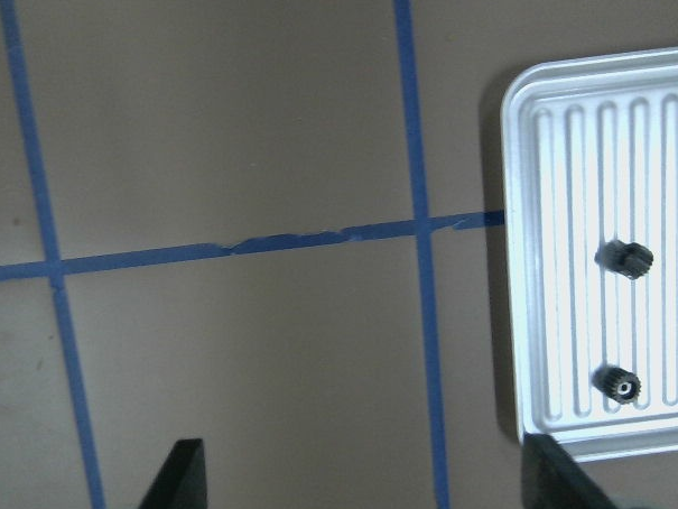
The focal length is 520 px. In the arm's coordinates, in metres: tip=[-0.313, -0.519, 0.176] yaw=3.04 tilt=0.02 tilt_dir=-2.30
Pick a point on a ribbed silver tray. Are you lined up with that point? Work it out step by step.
Ribbed silver tray: pixel (555, 215)
Going straight down, the gripper lands at: (337, 319)
Gap right in the picture ≈ 0.142 m
Gap up in the picture ≈ 0.066 m
Picture right, in the arm's axes = (cos(yaw), sin(yaw)) = (cos(3.04), sin(3.04)) = (-0.995, 0.101)
Picture up, in the arm's axes = (-sin(yaw), cos(yaw)) = (-0.101, -0.995)
Move = gap right · picture right + gap up · picture up = 0.142 · (-0.995, 0.101) + 0.066 · (-0.101, -0.995) = (-0.148, -0.051) m
Goal = tip + move = (-0.313, -0.519) + (-0.148, -0.051) = (-0.461, -0.570) m
Length of the move = √((-0.148)² + (-0.051)²) = 0.157 m
Lined up (within 0.02 m)? 0.157 ≥ 0.02, so no
